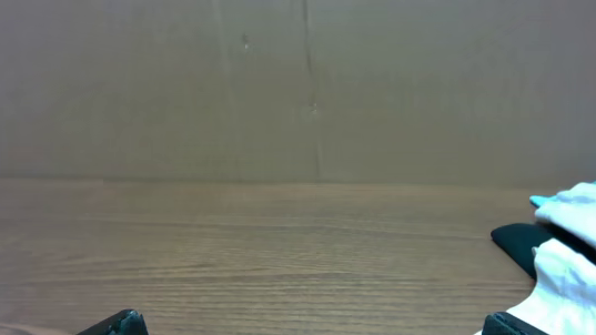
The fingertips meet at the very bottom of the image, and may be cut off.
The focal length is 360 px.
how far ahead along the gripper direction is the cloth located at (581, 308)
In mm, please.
About 166 mm, forward only.
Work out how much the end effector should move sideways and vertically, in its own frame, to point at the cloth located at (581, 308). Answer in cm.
Go 22.6 cm right and 14.0 cm down.
